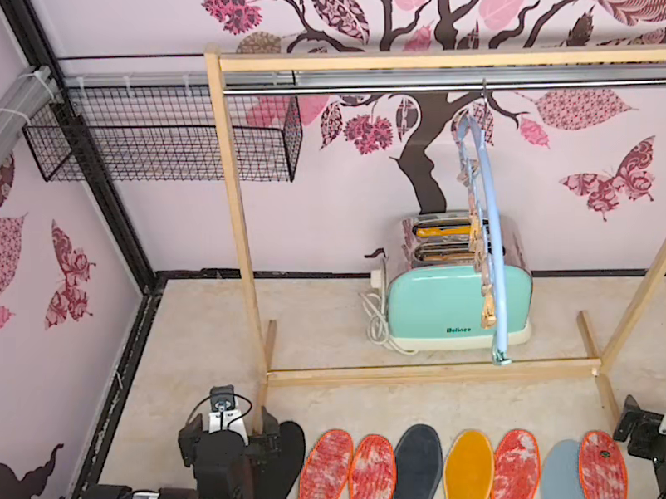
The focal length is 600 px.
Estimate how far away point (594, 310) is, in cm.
118.5
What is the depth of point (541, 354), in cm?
111.4
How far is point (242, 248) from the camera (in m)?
0.797
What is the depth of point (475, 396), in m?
1.056
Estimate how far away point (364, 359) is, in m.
1.114
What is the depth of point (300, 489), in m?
0.933
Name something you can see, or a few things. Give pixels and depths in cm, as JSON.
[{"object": "black wire basket", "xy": [143, 146], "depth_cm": 107.6}]
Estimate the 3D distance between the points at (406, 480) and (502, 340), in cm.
39.1
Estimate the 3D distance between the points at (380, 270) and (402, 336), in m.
0.125
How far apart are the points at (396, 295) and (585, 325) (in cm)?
38.0
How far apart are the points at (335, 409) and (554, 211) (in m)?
0.564
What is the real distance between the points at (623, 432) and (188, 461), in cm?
63.8
